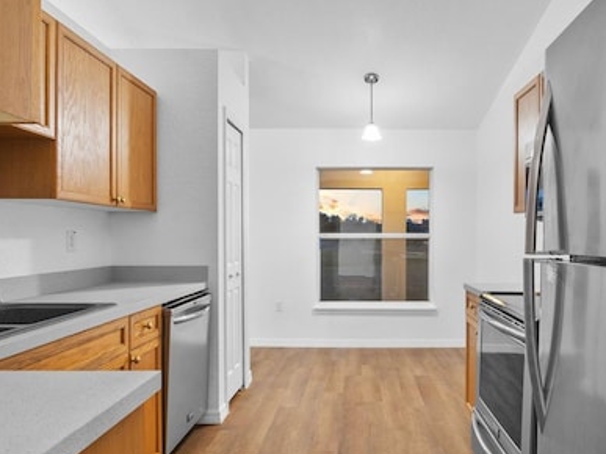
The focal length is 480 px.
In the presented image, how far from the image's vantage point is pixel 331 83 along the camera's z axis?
166 inches

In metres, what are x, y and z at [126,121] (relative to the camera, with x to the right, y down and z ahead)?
(-1.02, -0.62, 2.91)

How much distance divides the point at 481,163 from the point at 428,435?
2.97 metres

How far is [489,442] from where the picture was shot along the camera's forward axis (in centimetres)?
223

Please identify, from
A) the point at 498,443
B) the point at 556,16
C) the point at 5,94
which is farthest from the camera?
the point at 556,16

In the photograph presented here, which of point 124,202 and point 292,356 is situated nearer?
point 124,202

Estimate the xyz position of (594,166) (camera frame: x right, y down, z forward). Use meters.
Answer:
(0.63, -0.13, 0.98)

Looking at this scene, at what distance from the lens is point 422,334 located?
5227 mm

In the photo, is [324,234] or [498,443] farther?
[324,234]

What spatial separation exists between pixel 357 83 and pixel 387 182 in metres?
1.55

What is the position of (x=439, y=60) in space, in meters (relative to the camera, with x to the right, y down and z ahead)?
(1.09, -1.33, 3.72)

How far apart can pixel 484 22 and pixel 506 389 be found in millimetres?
2447

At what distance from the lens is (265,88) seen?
4408 mm

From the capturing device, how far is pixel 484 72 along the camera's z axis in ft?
12.7

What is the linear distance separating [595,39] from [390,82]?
3273 millimetres

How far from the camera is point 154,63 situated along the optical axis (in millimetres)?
3284

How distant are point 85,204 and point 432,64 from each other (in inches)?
108

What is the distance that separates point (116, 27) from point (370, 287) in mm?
3583

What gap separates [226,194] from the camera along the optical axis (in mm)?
3409

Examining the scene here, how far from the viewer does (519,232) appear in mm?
3506

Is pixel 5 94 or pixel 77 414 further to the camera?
pixel 5 94

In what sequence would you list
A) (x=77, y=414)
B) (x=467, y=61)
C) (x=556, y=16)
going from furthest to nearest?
(x=467, y=61) > (x=556, y=16) > (x=77, y=414)

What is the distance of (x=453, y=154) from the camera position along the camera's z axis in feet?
16.9
